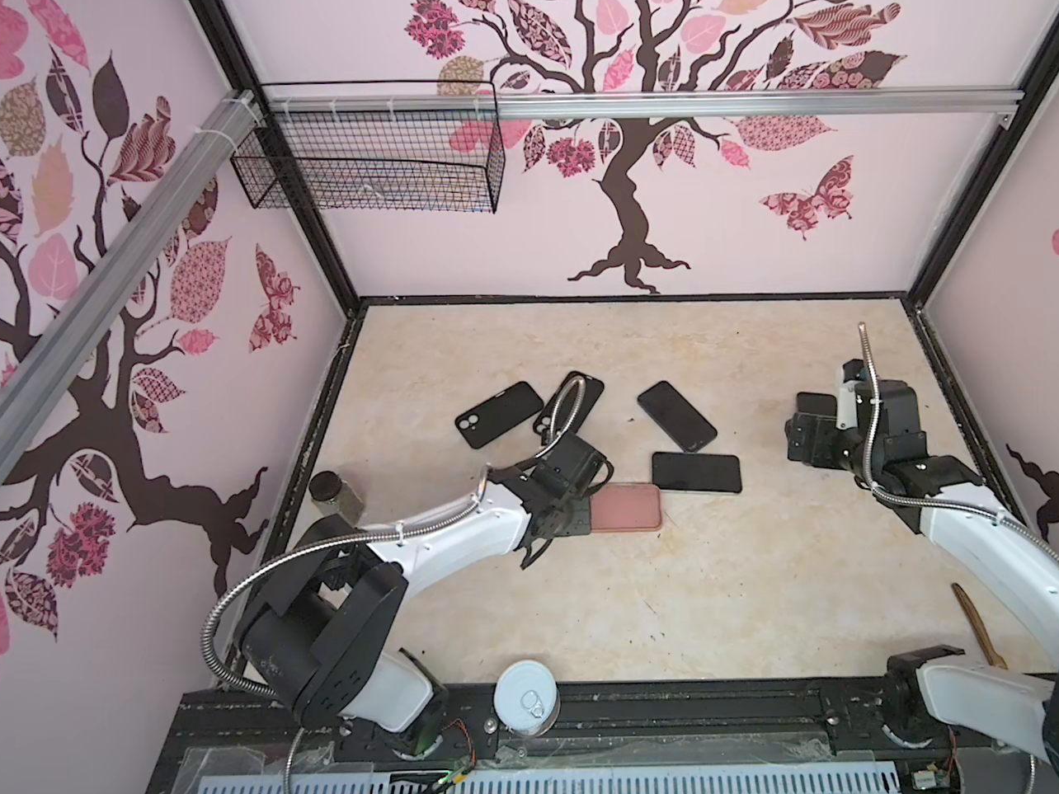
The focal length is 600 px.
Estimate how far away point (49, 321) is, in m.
0.595
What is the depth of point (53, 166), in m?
0.602
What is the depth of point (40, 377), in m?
0.559
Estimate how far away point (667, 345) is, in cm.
116.5
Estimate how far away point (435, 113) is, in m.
0.934
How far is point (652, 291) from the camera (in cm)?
126.9
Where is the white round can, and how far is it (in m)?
(526, 697), 0.722 m
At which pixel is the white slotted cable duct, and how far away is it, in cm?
(873, 782), 71.9 cm
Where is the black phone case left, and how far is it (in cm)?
(489, 419), 105.1 cm
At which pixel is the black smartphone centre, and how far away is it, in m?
(662, 401), 1.082 m
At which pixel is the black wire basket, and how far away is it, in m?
(440, 162), 0.821 m
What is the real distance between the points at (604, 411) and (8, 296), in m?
0.766
